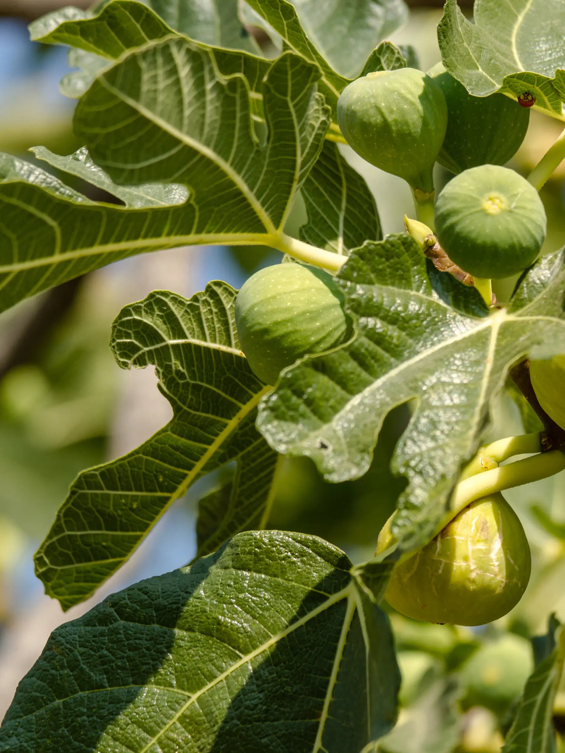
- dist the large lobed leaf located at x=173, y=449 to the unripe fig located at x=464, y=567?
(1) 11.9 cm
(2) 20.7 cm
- 1
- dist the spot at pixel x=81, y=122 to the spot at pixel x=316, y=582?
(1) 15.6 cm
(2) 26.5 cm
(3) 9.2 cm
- 1
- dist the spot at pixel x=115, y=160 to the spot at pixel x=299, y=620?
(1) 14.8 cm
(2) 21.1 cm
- 1
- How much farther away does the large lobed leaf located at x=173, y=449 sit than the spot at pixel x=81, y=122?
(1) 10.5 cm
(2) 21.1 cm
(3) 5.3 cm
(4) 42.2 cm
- 1
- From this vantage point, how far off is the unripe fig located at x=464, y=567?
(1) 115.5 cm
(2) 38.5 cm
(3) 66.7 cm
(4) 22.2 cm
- 2
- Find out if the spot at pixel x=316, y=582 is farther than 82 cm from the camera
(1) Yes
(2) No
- 2
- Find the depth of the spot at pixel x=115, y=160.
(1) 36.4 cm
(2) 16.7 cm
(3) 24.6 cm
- 1
